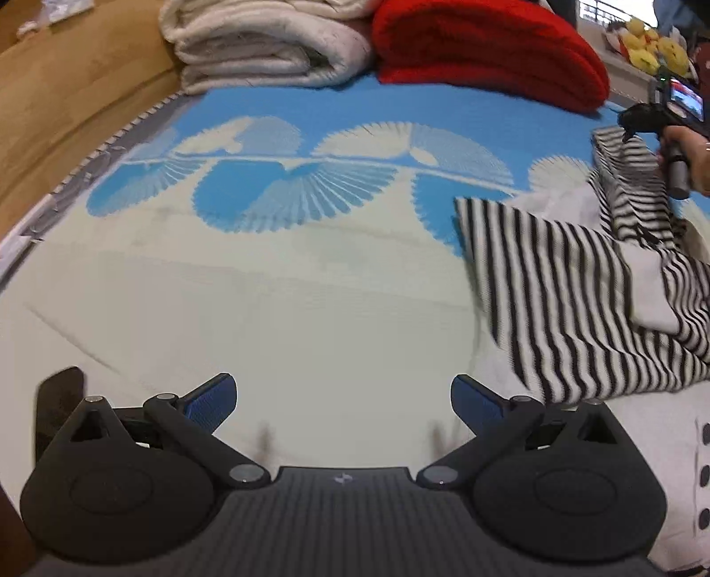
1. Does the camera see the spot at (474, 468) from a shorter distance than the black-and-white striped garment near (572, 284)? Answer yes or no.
yes
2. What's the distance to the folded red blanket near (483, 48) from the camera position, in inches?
20.4 inches
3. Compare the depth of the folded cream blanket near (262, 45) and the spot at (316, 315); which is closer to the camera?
the spot at (316, 315)
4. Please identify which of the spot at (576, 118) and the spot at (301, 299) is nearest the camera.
the spot at (301, 299)
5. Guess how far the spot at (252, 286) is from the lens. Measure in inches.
11.8 inches
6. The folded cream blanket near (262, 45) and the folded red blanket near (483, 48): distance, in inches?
20.5 inches
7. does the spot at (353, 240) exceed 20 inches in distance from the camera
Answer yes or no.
no
